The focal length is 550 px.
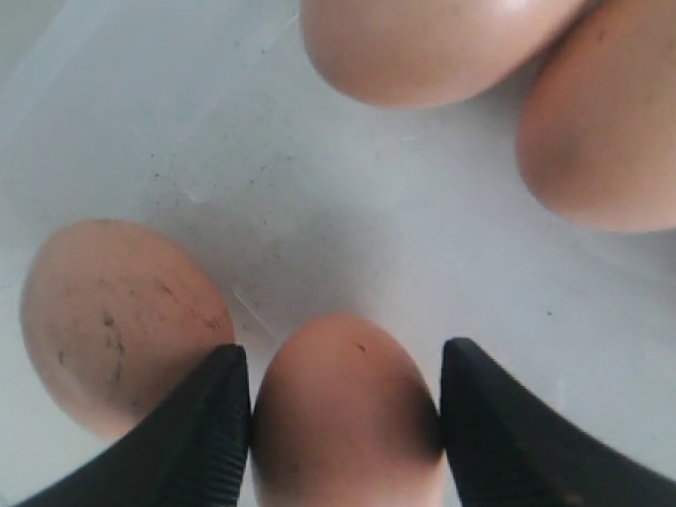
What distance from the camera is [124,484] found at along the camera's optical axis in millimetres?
70

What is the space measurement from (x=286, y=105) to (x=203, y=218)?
37 mm

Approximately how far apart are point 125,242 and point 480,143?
0.08 metres

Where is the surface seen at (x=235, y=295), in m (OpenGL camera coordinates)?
(-0.028, -0.011, -0.150)

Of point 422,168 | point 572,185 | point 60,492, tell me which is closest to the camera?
point 60,492

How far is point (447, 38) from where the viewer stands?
3.20 inches

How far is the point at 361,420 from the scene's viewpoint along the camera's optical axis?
104mm

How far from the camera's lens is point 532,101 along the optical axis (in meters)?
0.10

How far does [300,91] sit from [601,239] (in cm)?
7.8

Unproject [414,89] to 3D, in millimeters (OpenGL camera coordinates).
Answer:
(12, 27, -88)

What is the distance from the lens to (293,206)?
0.460 ft

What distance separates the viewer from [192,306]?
4.55 inches

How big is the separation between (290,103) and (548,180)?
6.6cm

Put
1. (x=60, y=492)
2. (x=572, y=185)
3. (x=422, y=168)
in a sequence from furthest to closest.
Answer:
1. (x=422, y=168)
2. (x=572, y=185)
3. (x=60, y=492)

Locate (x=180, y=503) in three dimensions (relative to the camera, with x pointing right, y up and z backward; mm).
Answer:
(-21, -33, -75)

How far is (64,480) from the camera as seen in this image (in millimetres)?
72

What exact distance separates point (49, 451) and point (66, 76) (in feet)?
0.38

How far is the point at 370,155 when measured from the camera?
133 millimetres

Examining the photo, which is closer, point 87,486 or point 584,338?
point 87,486

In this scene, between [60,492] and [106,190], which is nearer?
[60,492]

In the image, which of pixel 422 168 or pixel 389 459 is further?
pixel 422 168

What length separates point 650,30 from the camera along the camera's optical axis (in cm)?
7.8

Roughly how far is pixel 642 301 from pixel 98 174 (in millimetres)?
140
